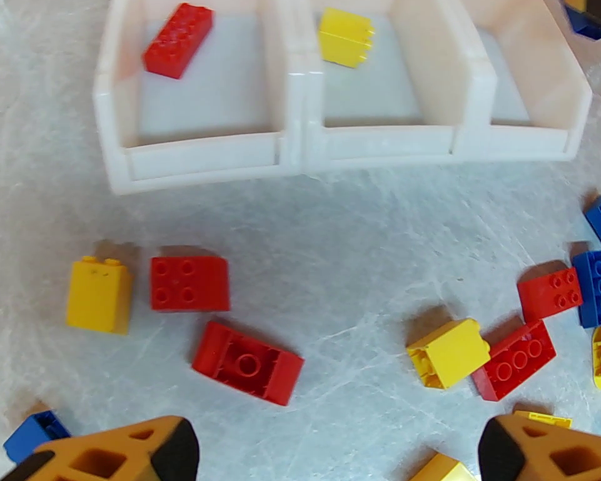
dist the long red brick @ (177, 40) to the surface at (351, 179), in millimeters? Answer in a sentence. The straight-line distance between the long red brick @ (177, 40) and the surface at (351, 179) is 169 mm.
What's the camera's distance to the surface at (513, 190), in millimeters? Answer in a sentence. In this image, the depth of the surface at (513, 190) is roughly 314 mm.
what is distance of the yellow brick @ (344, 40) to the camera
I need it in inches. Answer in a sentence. Along the camera's viewing axis, the yellow brick @ (344, 40) is 11.4 in out.
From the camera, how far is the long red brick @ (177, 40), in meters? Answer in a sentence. In this image, the depth of the long red brick @ (177, 40) is roughly 0.279 m.
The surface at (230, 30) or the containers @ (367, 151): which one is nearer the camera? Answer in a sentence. Between the surface at (230, 30) and the containers @ (367, 151), the one more in the foreground is the containers @ (367, 151).
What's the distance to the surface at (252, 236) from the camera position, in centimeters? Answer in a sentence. The distance between the lens and the surface at (252, 236) is 27.4 cm.
